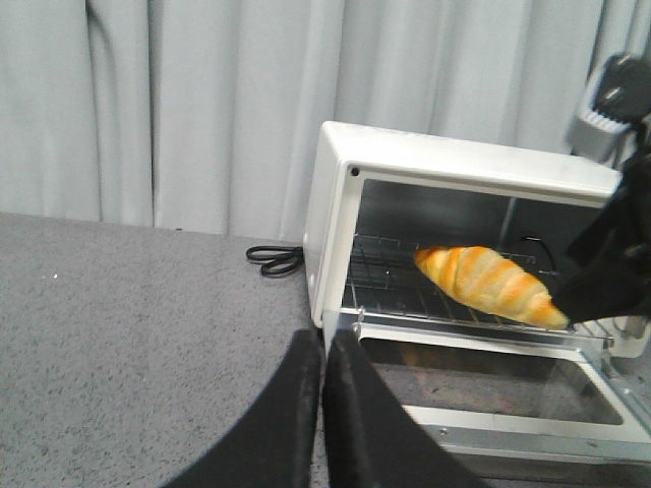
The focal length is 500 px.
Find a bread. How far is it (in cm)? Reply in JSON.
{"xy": [482, 280], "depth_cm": 47.2}
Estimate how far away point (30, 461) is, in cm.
34.2
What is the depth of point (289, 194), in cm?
74.1
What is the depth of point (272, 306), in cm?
57.9
